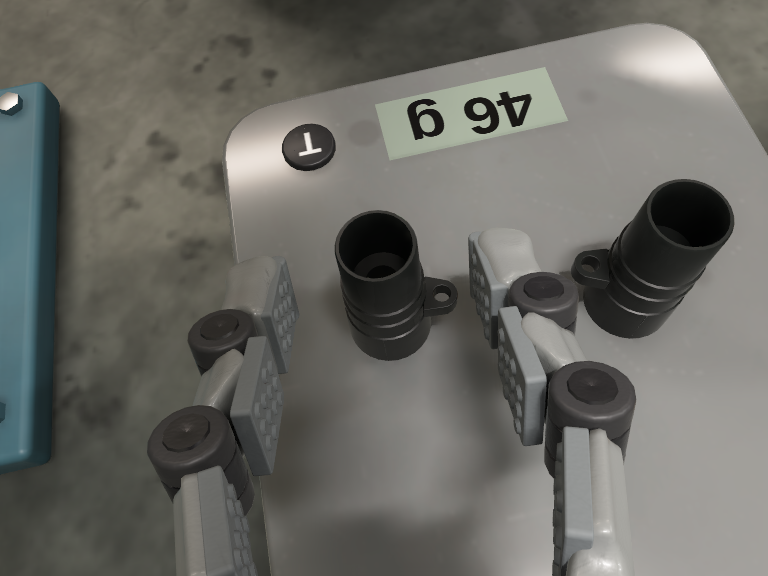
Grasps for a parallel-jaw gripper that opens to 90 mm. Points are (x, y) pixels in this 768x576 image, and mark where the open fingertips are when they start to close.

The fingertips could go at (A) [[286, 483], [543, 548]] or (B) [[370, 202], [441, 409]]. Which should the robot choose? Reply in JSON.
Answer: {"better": "B", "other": "misses"}

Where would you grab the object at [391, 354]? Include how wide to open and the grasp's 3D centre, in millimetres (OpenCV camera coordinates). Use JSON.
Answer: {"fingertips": [[368, 382], [429, 240]], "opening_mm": 42, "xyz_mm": [4, 5, 155]}

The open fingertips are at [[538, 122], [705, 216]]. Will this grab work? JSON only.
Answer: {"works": false, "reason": "slips"}

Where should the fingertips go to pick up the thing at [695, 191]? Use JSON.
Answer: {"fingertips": [[604, 211], [651, 356]]}

